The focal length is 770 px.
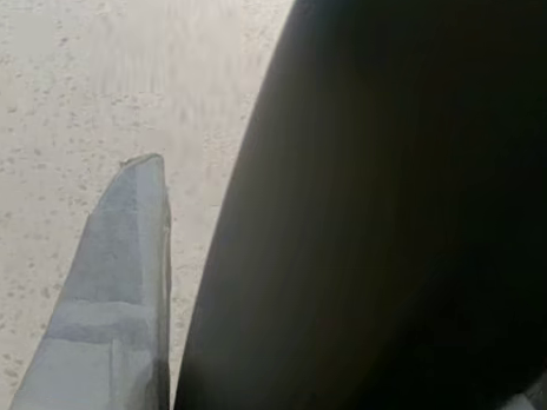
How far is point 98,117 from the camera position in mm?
396

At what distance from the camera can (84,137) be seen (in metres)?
0.39

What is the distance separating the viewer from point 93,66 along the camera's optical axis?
0.42m

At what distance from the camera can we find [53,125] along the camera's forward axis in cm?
39.0

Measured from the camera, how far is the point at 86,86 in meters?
0.41

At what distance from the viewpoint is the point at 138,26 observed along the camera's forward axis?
446 millimetres

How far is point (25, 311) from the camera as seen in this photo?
1.051 feet

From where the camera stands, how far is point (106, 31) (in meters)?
0.44

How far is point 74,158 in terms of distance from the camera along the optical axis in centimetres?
37.7

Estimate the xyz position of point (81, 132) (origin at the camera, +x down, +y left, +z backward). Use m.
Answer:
(-0.037, 0.099, -0.389)
